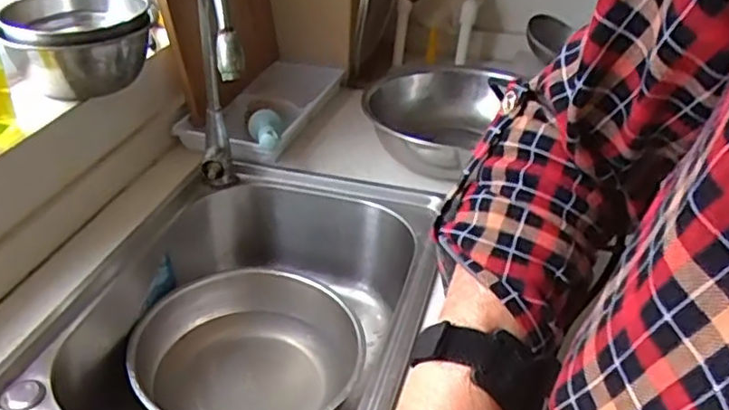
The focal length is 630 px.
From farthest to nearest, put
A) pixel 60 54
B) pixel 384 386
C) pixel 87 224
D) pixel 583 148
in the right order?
pixel 87 224, pixel 60 54, pixel 384 386, pixel 583 148

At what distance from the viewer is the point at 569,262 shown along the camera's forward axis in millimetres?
359

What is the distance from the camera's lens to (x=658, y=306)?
0.229 meters

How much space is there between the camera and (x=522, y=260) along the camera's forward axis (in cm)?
35.6

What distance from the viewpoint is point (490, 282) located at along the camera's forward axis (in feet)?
1.154

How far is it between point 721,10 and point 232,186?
28.62 inches

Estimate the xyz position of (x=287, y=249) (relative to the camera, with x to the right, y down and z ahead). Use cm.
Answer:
(-12.1, 6.9, 96.4)

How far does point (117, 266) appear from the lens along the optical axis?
740mm

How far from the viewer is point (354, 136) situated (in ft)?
3.333

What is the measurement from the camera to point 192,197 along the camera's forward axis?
87.1 centimetres

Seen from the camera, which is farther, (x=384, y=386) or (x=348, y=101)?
(x=348, y=101)

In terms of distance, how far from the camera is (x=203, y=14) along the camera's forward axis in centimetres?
73.7

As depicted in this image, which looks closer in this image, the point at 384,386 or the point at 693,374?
the point at 693,374

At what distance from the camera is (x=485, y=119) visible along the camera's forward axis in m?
1.029

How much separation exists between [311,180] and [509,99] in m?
0.541

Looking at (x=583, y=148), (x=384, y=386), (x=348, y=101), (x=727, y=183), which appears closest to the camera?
(x=727, y=183)

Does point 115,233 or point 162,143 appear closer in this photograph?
point 115,233

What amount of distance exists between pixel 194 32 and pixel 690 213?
905 mm

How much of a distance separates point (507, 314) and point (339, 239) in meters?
0.593

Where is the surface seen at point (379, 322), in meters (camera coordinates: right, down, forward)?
(0.019, 0.166, 0.886)

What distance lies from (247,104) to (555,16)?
586 mm

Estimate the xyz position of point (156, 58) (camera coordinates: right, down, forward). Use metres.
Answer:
(-0.312, -0.219, 0.923)

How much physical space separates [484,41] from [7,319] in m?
0.973
